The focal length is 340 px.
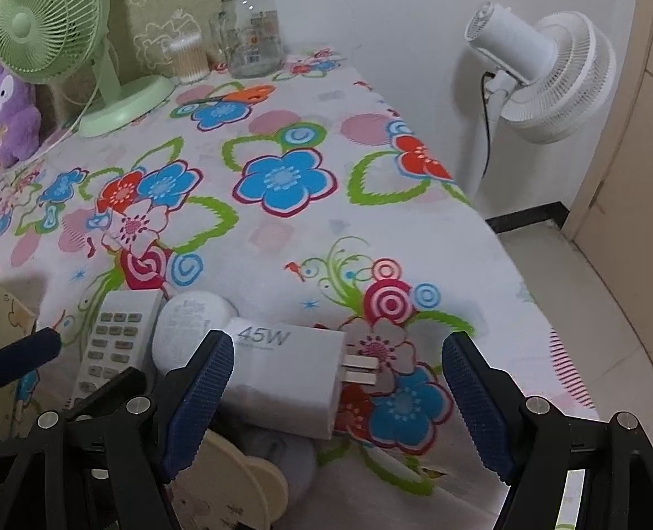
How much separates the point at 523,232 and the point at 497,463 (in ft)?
4.179

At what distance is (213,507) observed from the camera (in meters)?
0.100

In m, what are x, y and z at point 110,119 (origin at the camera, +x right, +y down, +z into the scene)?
(-0.312, -0.202, 0.381)

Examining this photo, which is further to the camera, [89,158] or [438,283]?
[89,158]

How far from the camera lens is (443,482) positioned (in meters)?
0.120

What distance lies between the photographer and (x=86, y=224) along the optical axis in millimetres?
254

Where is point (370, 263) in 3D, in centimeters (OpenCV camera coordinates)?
(2.6, -0.1, 20.0)

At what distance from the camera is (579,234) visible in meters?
1.004

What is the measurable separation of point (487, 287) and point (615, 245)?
110.7 centimetres

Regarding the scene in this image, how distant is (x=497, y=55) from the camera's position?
17.33 inches

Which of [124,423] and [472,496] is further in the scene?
[472,496]

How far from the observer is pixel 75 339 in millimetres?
182

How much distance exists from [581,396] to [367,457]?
0.115m

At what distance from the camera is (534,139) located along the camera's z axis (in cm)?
49.9

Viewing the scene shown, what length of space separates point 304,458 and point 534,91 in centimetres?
61.8

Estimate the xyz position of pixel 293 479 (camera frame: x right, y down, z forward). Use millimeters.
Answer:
(-15, 92, 123)

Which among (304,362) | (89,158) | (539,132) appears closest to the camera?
(304,362)

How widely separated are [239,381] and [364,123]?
0.265 metres

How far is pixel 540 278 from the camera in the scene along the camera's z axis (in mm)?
994

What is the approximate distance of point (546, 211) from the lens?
1.083 meters

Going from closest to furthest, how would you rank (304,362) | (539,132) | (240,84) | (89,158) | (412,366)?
1. (304,362)
2. (412,366)
3. (89,158)
4. (240,84)
5. (539,132)

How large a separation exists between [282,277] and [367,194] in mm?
89

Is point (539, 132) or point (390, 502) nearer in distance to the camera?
point (390, 502)
